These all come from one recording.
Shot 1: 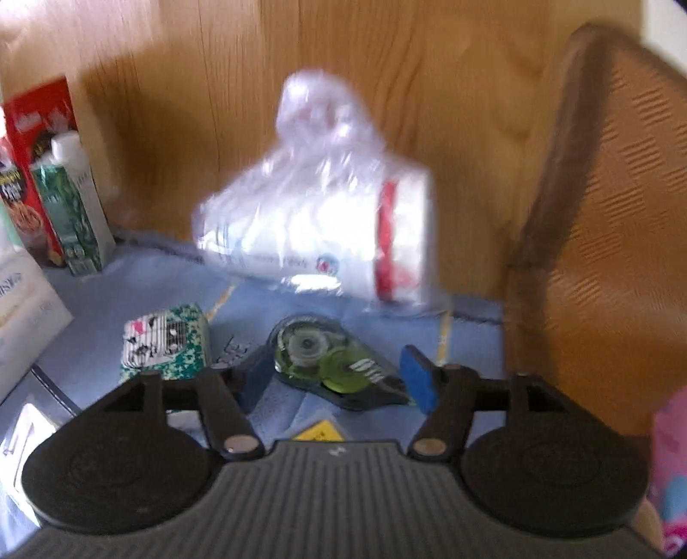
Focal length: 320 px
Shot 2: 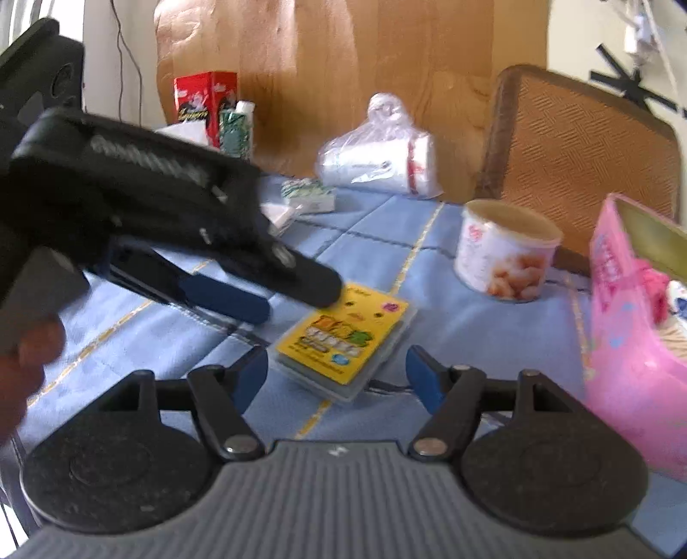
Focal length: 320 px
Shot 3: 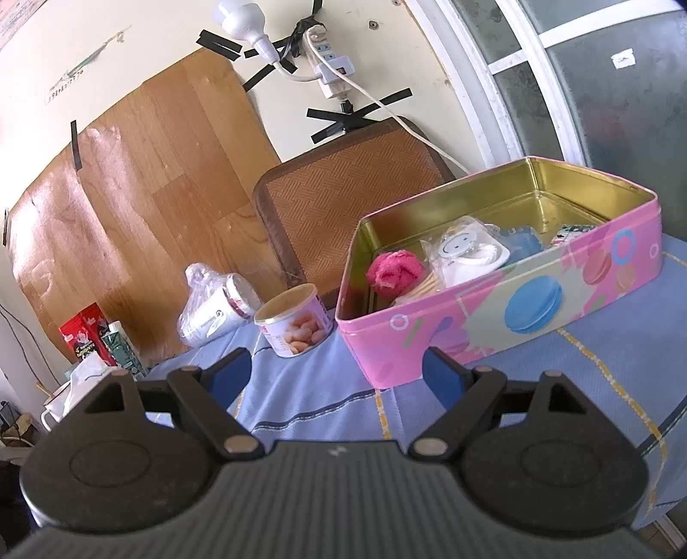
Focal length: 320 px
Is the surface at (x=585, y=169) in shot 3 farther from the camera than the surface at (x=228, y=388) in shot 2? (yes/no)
Yes

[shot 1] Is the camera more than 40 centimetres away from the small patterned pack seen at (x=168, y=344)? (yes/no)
No

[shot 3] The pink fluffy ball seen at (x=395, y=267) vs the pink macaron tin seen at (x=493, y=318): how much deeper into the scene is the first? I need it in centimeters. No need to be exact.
About 12 centimetres

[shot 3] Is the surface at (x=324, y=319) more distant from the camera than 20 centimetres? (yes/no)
Yes

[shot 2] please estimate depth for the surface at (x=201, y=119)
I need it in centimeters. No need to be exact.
About 43 centimetres

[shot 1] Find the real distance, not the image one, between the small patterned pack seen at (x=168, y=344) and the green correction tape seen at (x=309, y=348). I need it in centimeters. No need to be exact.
About 8 centimetres

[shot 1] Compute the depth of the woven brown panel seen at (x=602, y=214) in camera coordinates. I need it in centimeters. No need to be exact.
About 17 centimetres

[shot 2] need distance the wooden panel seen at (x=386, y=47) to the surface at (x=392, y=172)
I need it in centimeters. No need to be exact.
About 22 centimetres

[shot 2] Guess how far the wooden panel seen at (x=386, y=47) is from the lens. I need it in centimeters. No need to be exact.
About 40 centimetres

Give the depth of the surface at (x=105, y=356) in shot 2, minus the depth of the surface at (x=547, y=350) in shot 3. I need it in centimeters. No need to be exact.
-3 centimetres

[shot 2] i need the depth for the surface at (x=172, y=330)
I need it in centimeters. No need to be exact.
About 18 centimetres

